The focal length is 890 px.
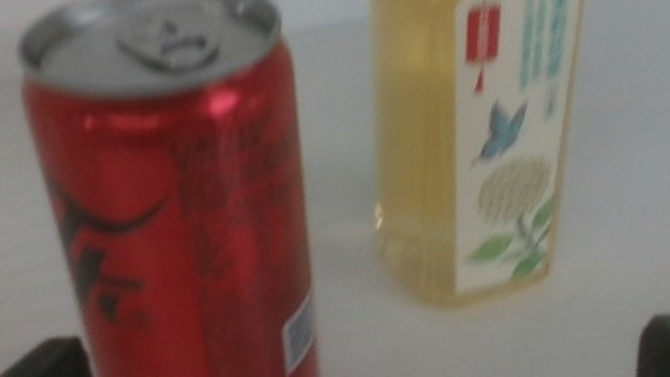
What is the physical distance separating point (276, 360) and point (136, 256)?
0.160 ft

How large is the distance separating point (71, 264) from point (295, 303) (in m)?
0.052

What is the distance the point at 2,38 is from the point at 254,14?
1.072 ft

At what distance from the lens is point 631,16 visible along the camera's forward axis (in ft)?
1.846

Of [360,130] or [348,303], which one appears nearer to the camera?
[348,303]

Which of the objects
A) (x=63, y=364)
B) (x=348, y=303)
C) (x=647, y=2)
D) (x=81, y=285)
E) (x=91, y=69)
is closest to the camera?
(x=63, y=364)

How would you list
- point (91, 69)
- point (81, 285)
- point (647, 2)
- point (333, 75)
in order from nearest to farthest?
point (91, 69) → point (81, 285) → point (333, 75) → point (647, 2)

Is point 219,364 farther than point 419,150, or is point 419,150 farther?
point 419,150

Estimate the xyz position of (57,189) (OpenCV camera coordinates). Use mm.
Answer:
(-55, 0, 178)

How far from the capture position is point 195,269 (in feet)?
0.604

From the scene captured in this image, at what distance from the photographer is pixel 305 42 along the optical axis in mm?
551

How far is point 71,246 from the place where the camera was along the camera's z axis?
0.187 meters

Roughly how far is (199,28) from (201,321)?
0.062 m

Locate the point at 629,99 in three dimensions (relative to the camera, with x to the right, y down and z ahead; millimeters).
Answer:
(154, -47, 465)

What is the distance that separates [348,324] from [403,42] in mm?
112

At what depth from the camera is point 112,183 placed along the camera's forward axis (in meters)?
0.170

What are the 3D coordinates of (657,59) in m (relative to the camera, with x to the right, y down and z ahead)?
(0.183, -0.073, 0.505)

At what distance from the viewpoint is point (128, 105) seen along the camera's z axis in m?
0.162

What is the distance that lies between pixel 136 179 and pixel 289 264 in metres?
0.047

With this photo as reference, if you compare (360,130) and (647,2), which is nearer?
(360,130)

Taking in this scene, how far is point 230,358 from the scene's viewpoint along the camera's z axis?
0.660 feet

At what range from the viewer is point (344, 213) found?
396mm

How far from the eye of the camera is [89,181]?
171mm
